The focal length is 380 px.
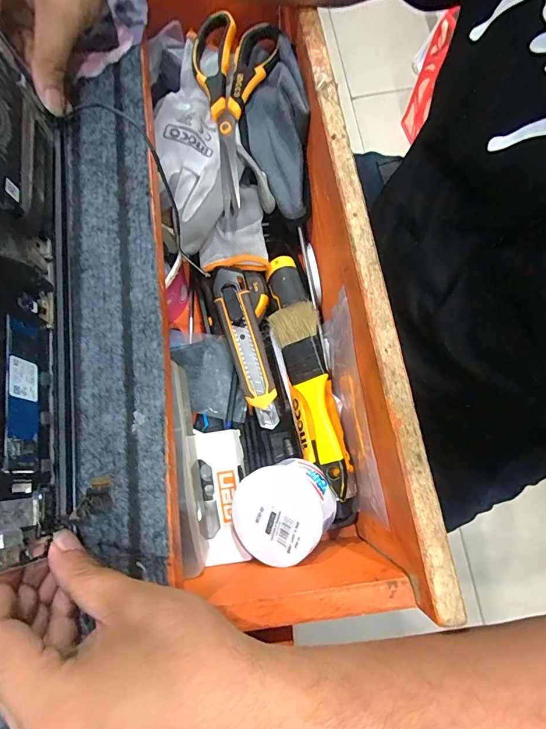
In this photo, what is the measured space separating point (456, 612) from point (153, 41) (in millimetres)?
559

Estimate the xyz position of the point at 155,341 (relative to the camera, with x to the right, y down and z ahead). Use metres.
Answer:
(-0.080, -0.015, 0.255)

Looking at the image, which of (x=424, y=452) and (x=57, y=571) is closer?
(x=57, y=571)

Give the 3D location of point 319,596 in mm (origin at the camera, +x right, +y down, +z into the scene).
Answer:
(29, 146, 232)

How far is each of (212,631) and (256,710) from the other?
0.035 meters

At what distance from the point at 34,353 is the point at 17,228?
71 mm

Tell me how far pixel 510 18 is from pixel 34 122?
295 millimetres

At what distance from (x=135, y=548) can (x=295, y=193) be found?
34.5 centimetres

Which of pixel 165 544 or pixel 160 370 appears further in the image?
pixel 160 370

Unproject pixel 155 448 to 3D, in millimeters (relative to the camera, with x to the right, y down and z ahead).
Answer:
(-74, 53, 234)

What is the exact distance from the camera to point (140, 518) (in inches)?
8.72

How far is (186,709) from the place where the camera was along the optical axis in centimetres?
14.6

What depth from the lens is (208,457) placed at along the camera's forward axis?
1.172 feet

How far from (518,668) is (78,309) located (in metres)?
0.331

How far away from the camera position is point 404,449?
0.781ft

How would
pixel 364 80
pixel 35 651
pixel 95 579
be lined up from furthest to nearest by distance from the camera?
pixel 364 80
pixel 95 579
pixel 35 651

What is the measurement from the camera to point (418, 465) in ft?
0.771

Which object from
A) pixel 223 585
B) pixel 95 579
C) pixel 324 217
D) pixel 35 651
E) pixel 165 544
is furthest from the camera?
pixel 324 217

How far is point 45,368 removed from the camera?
22.4 centimetres

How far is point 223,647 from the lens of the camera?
165 millimetres

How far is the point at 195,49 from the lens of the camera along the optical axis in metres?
0.405

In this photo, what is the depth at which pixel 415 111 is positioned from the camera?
1.186 meters

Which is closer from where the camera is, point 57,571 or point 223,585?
point 57,571
